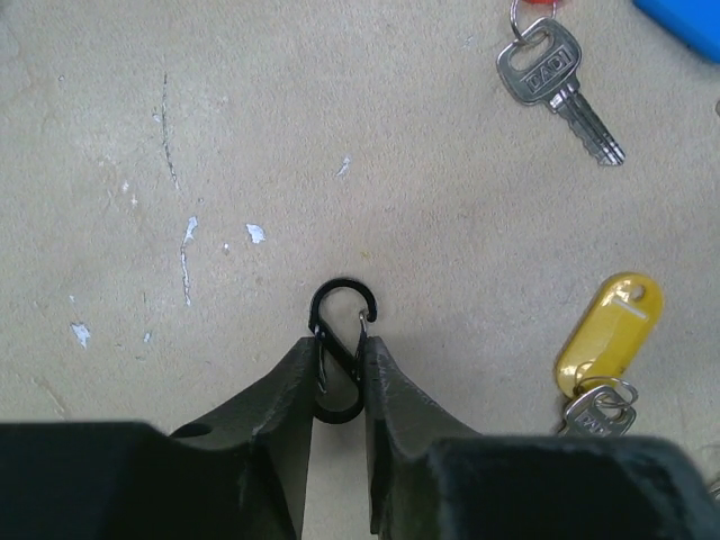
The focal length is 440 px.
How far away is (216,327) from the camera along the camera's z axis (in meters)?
0.151

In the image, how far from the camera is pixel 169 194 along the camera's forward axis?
0.144 metres

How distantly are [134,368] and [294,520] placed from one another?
89 mm

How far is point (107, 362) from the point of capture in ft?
0.501

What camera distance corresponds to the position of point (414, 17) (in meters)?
0.137

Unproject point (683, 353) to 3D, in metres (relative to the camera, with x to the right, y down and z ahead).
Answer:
(0.113, 0.029, 0.154)

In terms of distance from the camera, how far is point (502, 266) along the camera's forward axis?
14.9cm

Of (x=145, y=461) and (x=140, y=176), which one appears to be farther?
(x=140, y=176)

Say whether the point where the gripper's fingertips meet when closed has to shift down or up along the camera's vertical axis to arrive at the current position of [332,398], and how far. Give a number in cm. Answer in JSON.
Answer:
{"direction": "down", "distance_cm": 2.0}

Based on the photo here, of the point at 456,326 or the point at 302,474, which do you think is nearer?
the point at 302,474

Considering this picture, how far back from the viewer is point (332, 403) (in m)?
0.156

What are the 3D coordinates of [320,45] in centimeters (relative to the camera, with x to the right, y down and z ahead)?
(-1.4, -7.2, 13.8)

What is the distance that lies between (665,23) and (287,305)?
5.91 inches

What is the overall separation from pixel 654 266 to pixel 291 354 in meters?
0.126

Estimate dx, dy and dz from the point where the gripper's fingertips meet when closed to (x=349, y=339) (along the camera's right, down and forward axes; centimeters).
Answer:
(0.2, -0.2, 0.4)

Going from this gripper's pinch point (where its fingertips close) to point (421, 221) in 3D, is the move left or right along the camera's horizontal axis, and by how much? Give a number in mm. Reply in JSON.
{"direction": "right", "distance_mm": 27}

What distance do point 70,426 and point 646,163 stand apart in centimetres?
16.8

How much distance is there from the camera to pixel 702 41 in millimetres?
133

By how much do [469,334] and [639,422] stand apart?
0.072m

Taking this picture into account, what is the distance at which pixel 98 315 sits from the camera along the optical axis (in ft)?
0.493

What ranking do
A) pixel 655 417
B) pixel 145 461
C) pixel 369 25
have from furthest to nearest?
pixel 655 417 → pixel 369 25 → pixel 145 461

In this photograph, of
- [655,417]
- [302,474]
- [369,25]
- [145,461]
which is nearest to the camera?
[145,461]

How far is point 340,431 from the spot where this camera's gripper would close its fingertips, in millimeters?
33

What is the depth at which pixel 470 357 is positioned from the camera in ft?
0.505

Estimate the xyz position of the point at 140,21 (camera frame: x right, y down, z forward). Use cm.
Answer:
(-7.1, -7.9, 13.6)

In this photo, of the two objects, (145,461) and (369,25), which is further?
(369,25)

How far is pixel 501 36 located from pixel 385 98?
0.041 meters
